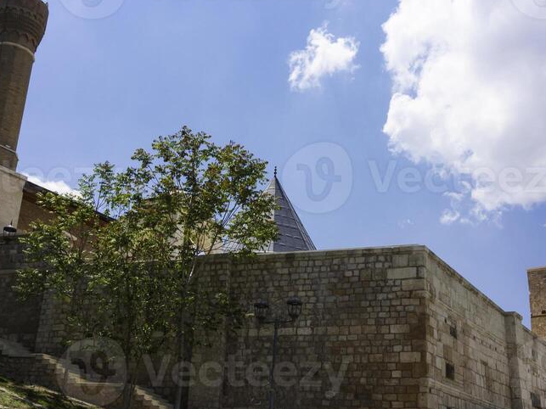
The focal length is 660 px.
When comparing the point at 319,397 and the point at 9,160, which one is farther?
the point at 9,160

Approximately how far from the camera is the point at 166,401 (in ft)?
59.4

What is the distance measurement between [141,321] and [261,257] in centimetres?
426

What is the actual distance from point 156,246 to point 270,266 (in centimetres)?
345

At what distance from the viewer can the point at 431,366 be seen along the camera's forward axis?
1703cm

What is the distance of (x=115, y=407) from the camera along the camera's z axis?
56.0 ft

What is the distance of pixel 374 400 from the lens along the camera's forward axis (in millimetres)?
16947

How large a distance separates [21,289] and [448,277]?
11858 mm

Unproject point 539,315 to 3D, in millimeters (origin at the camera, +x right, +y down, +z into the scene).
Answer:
(10627, 4556, 29533)

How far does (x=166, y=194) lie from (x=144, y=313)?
320cm

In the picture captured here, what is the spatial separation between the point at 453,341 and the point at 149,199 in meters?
9.03

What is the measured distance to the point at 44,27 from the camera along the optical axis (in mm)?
34576

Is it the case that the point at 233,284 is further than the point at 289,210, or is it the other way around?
the point at 289,210

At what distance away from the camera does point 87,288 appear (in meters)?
17.2

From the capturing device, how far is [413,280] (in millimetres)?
17595

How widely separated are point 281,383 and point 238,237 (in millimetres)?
4036

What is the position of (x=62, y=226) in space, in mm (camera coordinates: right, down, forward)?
(-5733, 597, 17214)

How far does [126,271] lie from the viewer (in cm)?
1648

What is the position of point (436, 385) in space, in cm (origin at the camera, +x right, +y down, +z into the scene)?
(384, 444, 1712)

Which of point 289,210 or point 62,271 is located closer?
point 62,271

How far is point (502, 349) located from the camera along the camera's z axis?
22.6 metres
